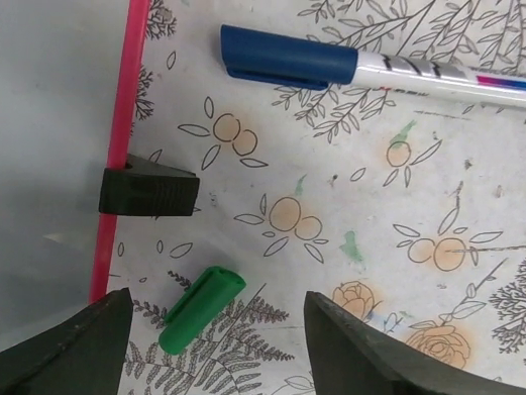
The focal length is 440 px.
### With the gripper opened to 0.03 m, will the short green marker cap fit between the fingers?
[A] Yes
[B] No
[A] Yes

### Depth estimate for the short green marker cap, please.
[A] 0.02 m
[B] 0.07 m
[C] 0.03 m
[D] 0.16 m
[D] 0.16 m

